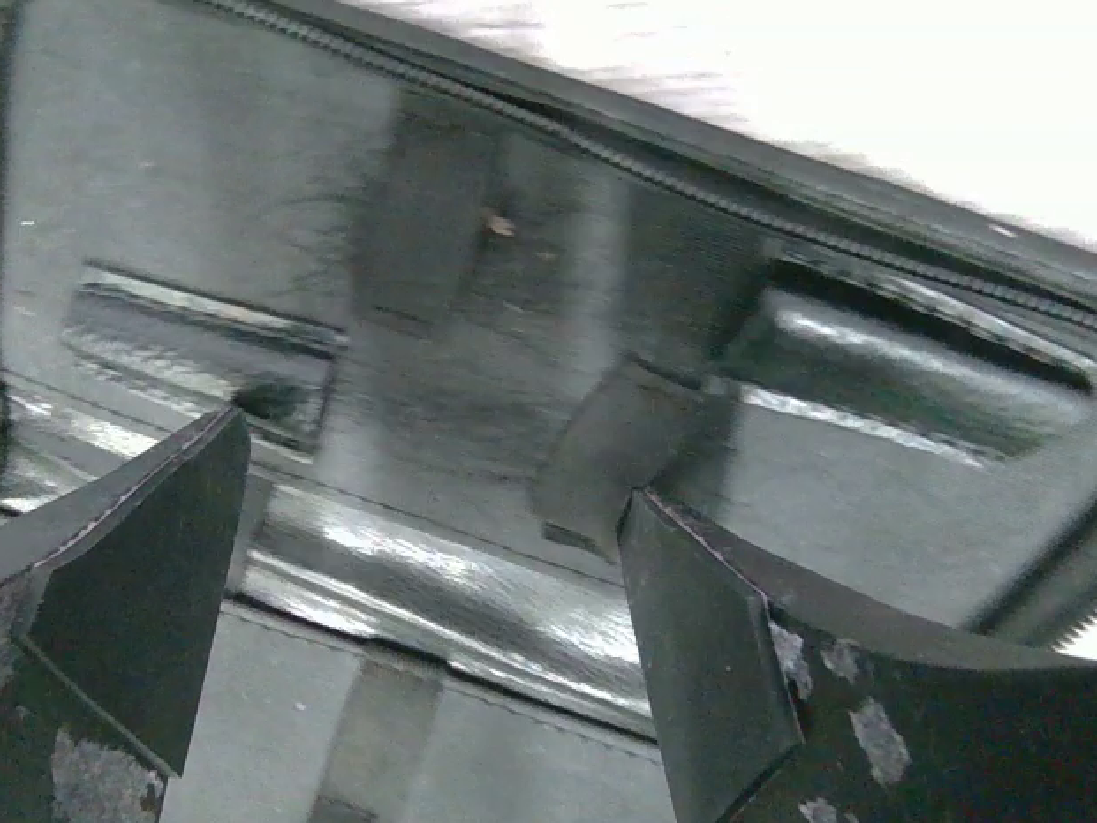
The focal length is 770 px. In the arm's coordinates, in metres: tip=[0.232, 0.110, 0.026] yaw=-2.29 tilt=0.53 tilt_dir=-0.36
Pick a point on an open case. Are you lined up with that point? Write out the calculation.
Open case: at (479, 248)
Going straight down, the gripper lands at: (436, 464)
Gap right in the image ≈ 0.008 m
Gap up in the image ≈ 0.047 m
Image right, in the arm's axes = (cos(yaw), sin(yaw)) = (cos(-2.29), sin(-2.29)) = (-0.659, -0.752)
Image up, in the arm's axes = (-sin(yaw), cos(yaw)) = (0.752, -0.659)
Move = gap right * image right + gap up * image up = 0.008 * (-0.659, -0.752) + 0.047 * (0.752, -0.659) = (0.030, -0.037) m
Goal = tip + move = (0.232, 0.110) + (0.030, -0.037) = (0.262, 0.073) m
Length of the move = sqrt(0.030^2 + (-0.037)^2) = 0.048 m
Lined up (within 0.02 m)? 0.048 >= 0.02, so no
